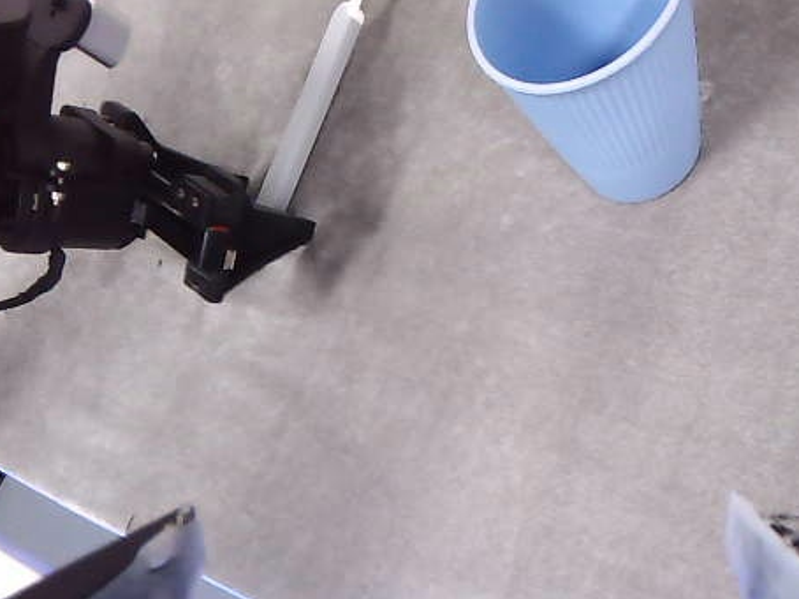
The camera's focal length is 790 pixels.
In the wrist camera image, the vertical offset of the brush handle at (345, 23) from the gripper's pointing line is 9.5 cm up.
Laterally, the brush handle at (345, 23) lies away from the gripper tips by 7.1 cm left.
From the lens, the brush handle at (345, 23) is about 45.9 cm away.
